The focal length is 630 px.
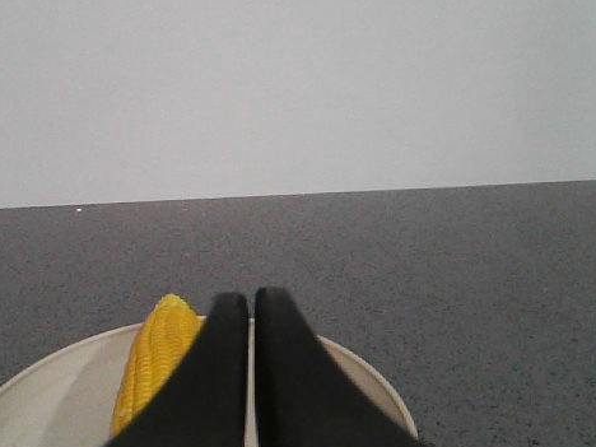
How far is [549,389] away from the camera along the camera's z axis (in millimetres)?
363

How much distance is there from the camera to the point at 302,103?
25.91 inches

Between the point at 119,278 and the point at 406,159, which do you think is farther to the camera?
the point at 406,159

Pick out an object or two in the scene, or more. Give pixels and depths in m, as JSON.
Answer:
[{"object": "bright yellow husked corn cob", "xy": [157, 355], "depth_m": 0.284}, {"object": "round cream ceramic plate", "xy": [9, 423], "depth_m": 0.292}]

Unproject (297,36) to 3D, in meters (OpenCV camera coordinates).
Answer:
(0.000, -0.190, 0.632)

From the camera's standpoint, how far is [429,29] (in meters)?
0.648

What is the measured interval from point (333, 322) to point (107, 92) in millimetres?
358

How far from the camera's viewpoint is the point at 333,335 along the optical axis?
1.340ft

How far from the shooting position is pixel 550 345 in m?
0.404

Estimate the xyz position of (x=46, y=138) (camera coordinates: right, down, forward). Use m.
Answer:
(-0.261, -0.088, 0.635)

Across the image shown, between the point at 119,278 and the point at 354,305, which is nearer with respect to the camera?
the point at 354,305

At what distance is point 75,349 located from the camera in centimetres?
33.6

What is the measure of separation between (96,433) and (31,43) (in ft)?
1.436

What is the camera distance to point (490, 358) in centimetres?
39.0

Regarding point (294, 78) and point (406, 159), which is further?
point (406, 159)

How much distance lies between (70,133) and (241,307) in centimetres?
58.6

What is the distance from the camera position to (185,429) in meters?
0.071

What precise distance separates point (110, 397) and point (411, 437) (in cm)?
28.8
